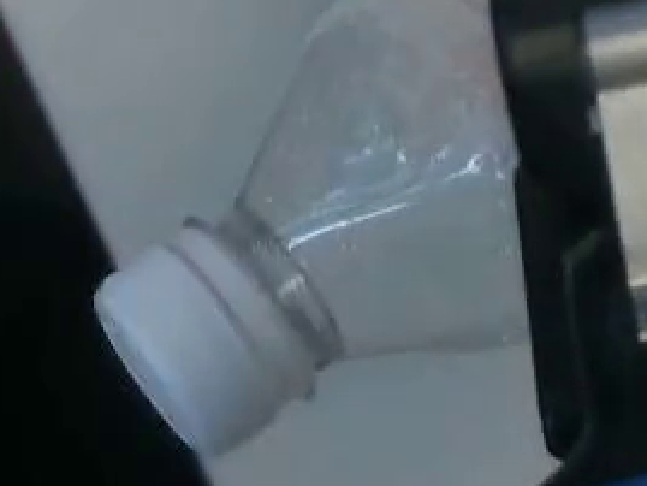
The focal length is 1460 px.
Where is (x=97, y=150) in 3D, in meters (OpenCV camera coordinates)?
(-0.074, -0.031, 0.494)

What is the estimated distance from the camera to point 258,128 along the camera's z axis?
0.468 m

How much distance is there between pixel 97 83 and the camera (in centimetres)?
47.4

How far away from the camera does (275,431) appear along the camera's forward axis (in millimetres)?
568

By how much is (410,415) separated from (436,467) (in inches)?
1.18

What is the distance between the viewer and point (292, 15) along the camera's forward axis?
1.427 feet

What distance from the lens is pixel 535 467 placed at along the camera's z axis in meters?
0.543

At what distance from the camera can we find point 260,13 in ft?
1.435

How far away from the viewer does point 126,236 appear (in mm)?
517

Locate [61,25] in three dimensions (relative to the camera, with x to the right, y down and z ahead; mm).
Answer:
(-80, -67, 462)

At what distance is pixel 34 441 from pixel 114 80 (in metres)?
0.769

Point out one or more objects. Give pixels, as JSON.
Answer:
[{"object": "cap", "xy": [183, 338]}]

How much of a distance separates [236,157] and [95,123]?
1.89 inches

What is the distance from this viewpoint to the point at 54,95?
482mm
